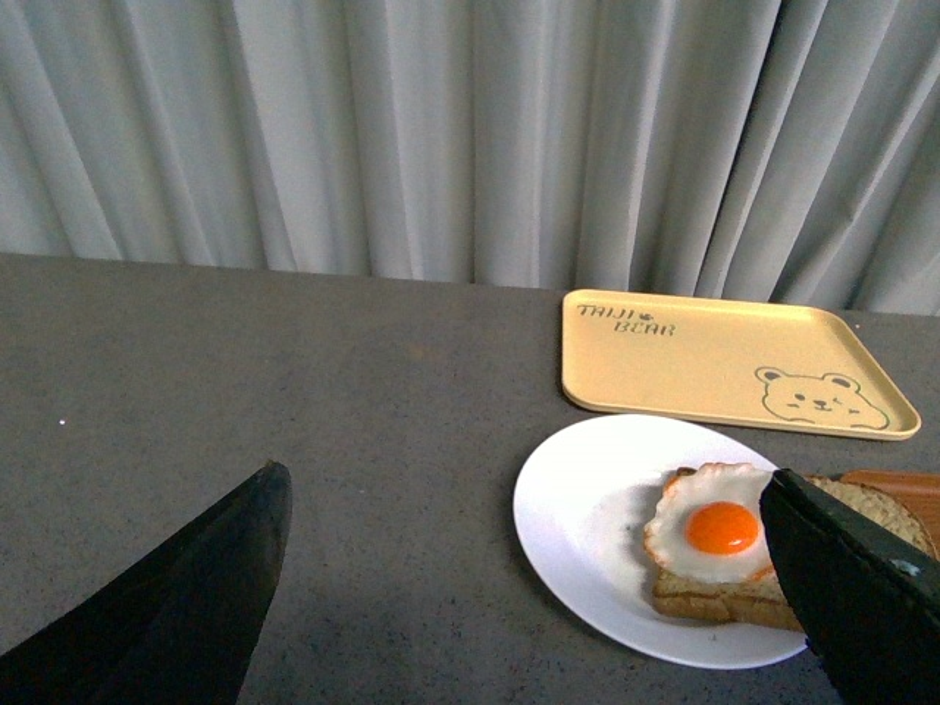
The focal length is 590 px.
Relative to the TCP, is the fried egg at (702, 535) off to the right?
Options: No | Yes
Yes
The plate at (589, 485): offset from the fingertips, in the hand frame?
Options: left 0.079 metres / down 0.222 metres / forward 0.246 metres | right 0.079 metres / up 0.222 metres / forward 0.246 metres | left 0.079 metres / up 0.222 metres / forward 0.246 metres | right 0.079 metres / down 0.222 metres / forward 0.246 metres
right 0.079 metres / down 0.222 metres / forward 0.246 metres
How much reach is still needed along the approach axis to get level with the fried egg at (702, 535)?
Options: 0.176 metres | 0.296 metres
0.176 metres
